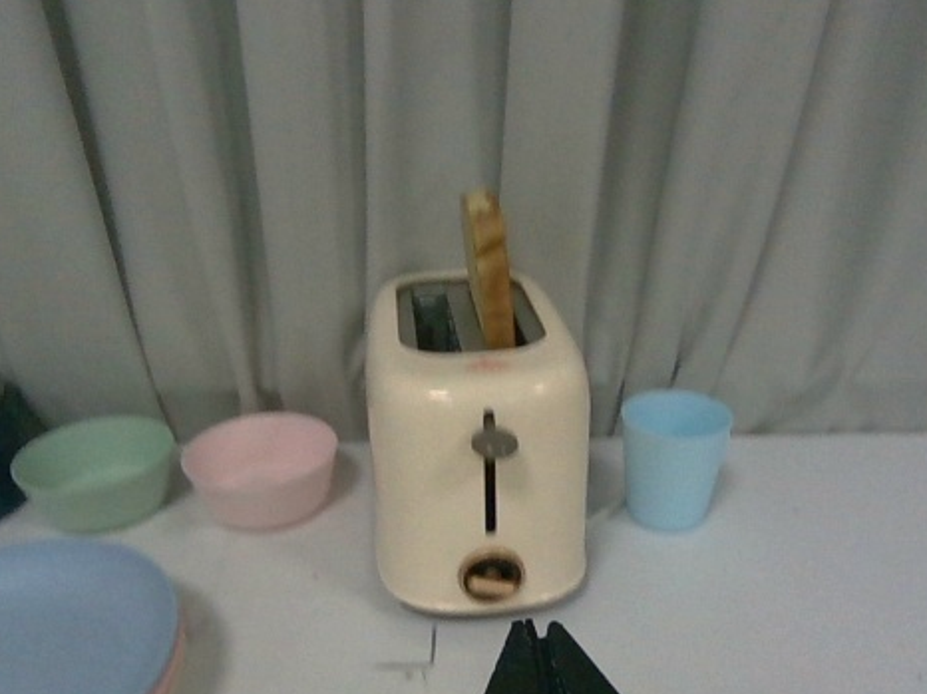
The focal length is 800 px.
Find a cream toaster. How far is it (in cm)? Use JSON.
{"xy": [476, 428], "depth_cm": 42.9}
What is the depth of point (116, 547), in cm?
50.0
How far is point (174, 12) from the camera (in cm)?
50.1
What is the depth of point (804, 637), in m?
0.478
